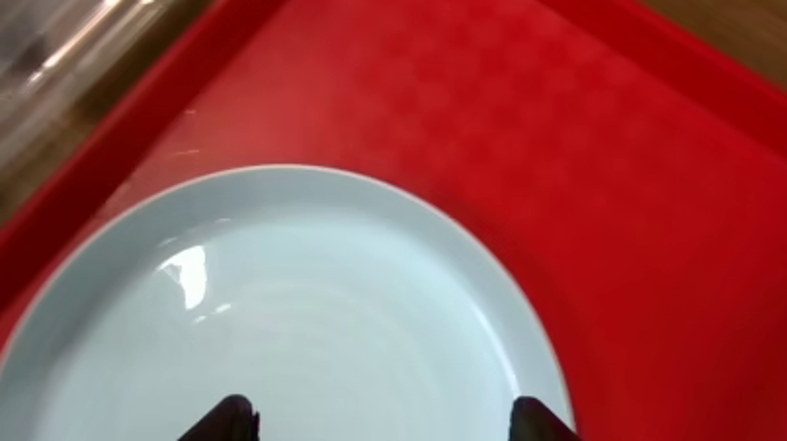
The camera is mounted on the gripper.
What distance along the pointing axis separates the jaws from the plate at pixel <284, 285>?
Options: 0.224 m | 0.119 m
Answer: 0.119 m
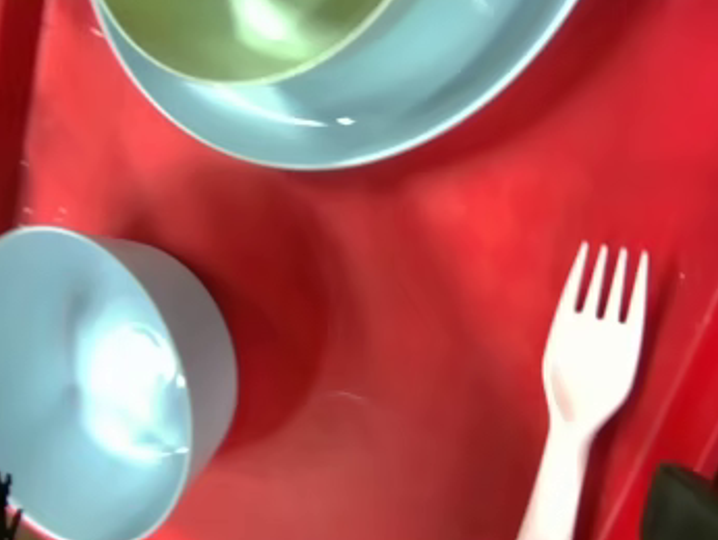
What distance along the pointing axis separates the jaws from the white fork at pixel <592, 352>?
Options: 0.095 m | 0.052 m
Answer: 0.095 m
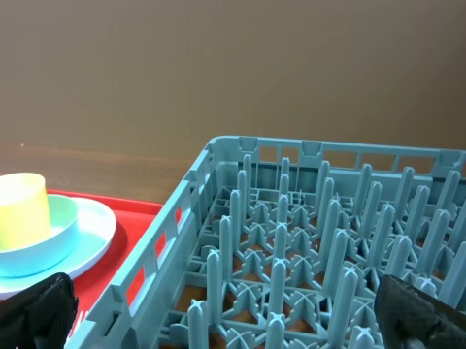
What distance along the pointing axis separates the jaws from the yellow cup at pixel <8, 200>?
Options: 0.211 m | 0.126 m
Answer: 0.211 m
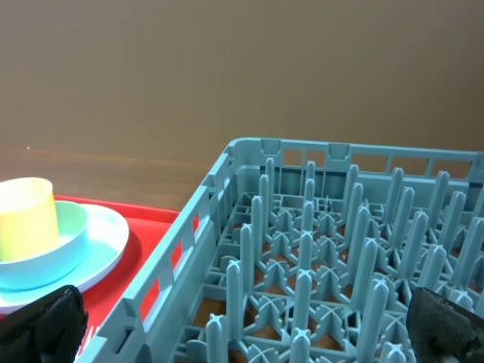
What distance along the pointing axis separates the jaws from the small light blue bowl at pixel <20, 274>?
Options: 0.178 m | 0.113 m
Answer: 0.178 m
